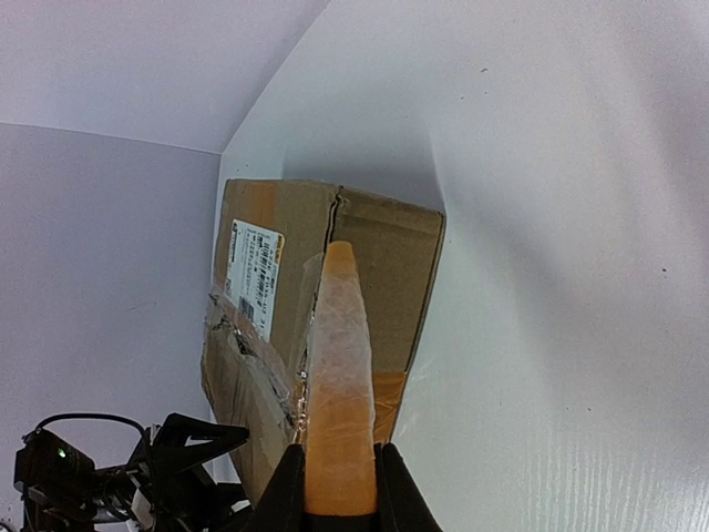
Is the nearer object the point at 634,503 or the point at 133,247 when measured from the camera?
the point at 634,503

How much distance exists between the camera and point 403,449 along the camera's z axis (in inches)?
8.99

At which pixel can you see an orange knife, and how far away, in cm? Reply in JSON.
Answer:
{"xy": [338, 366], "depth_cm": 9.6}

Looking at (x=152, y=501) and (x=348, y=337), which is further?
(x=152, y=501)

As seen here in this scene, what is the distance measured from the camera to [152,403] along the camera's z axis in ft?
2.11

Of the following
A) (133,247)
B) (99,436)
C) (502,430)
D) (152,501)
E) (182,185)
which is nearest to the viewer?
(502,430)

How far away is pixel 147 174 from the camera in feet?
2.37

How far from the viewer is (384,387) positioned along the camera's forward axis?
0.743 ft

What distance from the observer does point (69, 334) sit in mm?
579

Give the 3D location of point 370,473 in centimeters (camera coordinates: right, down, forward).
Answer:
(0.5, 4.4, 7.2)

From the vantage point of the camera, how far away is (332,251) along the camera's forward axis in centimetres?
14.4

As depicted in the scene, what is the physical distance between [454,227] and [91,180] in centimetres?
74.9

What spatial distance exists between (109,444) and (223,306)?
49.8 centimetres

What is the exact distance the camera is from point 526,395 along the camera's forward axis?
16.1cm

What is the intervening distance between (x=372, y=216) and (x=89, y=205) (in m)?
0.70

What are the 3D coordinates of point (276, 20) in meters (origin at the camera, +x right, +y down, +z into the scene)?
(-0.099, -0.348, 0.456)

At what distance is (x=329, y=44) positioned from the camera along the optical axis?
0.38 m

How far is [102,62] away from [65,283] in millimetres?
408
